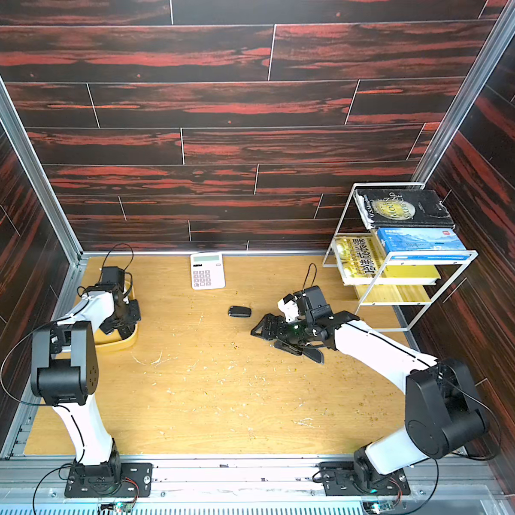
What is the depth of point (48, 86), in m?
0.796
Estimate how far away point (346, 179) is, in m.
1.008
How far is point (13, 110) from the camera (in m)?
0.841
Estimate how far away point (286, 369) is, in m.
0.932
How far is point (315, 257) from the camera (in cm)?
121.5
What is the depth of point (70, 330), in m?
0.551
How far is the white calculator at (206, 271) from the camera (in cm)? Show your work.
Endpoints: (191, 271), (222, 271)
True span ~ 11.7 cm
Span in pixels = 222 - 191 = 31 px
Focal length ~ 310 px
Depth = focal length * true span / span in pixels = 310 * 11.7 / 31 = 117.0 cm
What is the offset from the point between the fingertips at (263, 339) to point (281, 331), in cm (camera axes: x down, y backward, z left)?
-3.6, 9.6, -3.0
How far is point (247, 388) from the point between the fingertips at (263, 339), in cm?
14.8
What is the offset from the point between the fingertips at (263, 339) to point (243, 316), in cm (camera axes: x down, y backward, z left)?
-4.8, -16.3, 4.0
